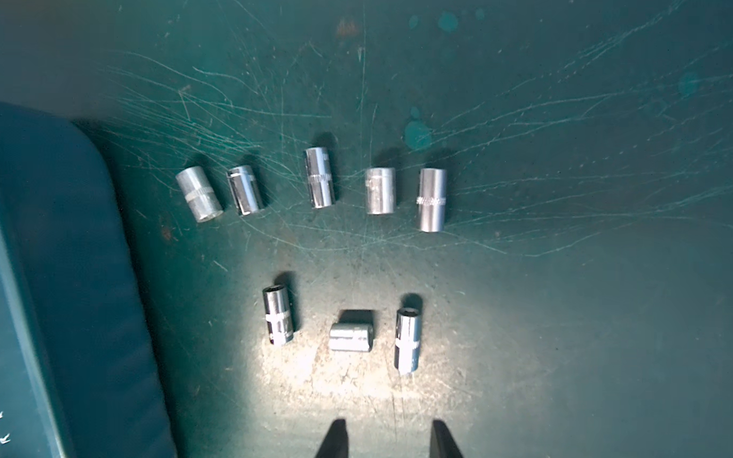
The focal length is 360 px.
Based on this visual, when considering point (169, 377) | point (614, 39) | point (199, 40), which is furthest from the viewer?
point (169, 377)

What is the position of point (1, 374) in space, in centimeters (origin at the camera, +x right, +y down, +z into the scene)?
(-22.5, 8.5, 22.5)

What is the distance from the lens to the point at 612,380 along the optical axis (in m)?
0.16

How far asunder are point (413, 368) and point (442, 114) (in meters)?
0.11

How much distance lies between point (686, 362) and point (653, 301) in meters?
0.03

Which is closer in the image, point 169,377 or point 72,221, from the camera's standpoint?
point 72,221

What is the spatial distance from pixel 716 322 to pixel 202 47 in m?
0.26

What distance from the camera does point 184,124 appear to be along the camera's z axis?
18.6 cm

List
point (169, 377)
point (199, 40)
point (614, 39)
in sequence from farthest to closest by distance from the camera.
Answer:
1. point (169, 377)
2. point (199, 40)
3. point (614, 39)

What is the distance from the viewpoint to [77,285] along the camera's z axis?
0.16 metres

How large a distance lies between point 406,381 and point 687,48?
17.6cm

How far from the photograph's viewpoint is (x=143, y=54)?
18.7 centimetres

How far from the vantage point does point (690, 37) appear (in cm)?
13.9

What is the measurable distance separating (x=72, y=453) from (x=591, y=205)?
22.9 centimetres

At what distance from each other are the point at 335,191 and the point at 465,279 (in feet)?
0.24

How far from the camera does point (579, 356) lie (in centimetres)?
15.8

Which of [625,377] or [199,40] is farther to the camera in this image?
[199,40]

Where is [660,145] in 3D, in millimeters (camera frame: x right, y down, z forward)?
(120, -31, 144)

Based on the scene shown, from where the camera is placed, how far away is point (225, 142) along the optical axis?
0.18 m

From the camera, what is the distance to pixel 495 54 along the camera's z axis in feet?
0.51

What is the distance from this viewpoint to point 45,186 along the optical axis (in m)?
0.15

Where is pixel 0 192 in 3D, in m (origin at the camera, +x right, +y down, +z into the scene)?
(-0.132, -0.012, 0.135)

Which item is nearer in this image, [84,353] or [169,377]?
[84,353]
